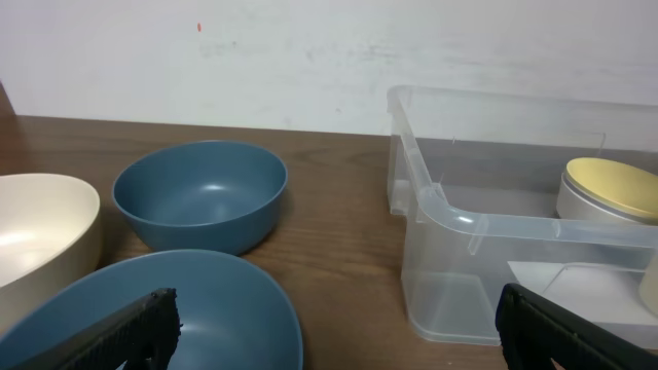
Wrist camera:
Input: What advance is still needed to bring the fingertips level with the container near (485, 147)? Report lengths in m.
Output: 0.348
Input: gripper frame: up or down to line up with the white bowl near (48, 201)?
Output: down
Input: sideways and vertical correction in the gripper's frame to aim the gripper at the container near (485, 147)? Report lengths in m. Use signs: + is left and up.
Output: [-0.204, -0.076]
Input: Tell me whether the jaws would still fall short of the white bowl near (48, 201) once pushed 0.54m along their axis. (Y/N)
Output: N
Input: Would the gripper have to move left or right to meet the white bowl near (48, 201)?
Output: left
